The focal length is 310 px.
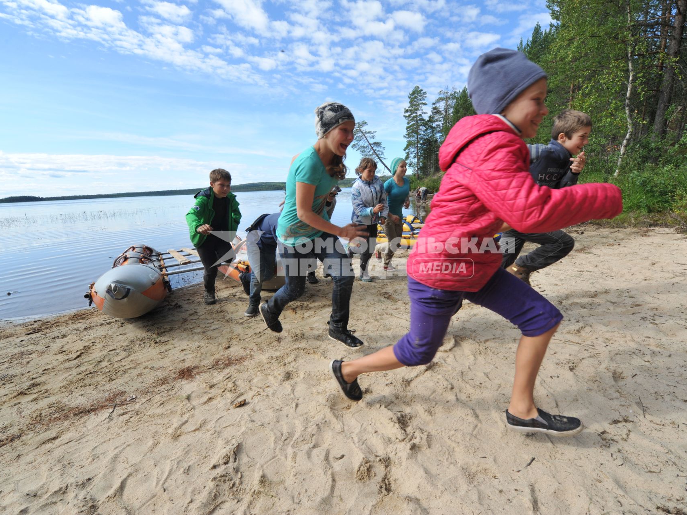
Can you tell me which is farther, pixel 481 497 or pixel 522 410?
pixel 522 410

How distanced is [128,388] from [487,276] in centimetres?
309

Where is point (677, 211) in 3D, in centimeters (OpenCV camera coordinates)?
(736, -101, 650)

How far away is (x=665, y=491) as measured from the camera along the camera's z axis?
1403 millimetres

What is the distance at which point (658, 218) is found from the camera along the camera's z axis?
7.10 meters

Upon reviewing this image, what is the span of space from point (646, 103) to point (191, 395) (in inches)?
785

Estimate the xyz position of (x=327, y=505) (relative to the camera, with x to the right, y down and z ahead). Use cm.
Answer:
(-7, 123, 156)

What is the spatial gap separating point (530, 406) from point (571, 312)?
2194 millimetres

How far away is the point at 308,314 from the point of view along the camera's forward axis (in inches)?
170

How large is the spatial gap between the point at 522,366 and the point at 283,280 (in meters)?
4.23

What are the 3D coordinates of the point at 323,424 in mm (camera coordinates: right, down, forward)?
(-126, 1120, 2118)

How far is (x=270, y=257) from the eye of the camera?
153 inches

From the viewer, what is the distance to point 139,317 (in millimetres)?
4744

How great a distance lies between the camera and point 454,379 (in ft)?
8.14

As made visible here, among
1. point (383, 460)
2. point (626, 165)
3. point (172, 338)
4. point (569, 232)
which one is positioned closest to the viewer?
point (383, 460)

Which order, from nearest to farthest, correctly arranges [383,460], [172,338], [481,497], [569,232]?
[481,497] < [383,460] < [172,338] < [569,232]

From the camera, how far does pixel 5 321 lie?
604 cm

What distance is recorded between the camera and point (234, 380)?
2794 millimetres

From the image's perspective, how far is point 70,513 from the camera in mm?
1641

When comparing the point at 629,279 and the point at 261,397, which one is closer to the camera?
the point at 261,397

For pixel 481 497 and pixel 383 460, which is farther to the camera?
pixel 383 460

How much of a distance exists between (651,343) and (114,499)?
4.02 meters

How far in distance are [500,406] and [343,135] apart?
233 cm
